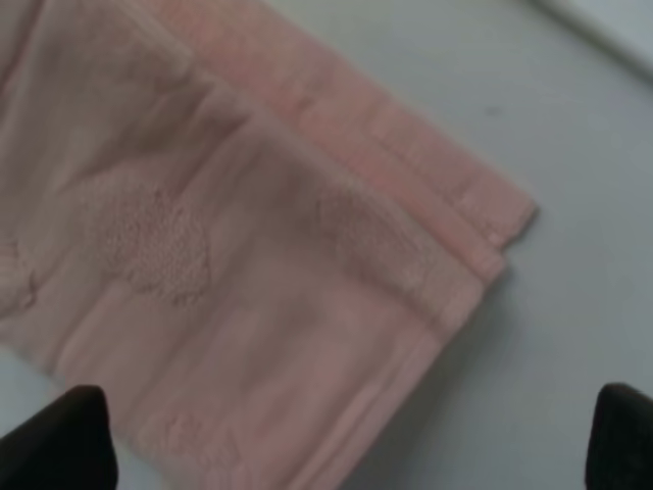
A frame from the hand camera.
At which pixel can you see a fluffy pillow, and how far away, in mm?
I'd need a view that shows the fluffy pillow, and this one doesn't.
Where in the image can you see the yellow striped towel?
I can't find the yellow striped towel in this picture.
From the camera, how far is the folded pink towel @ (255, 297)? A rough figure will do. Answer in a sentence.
The photo places the folded pink towel @ (255, 297) at a depth of 183 mm.
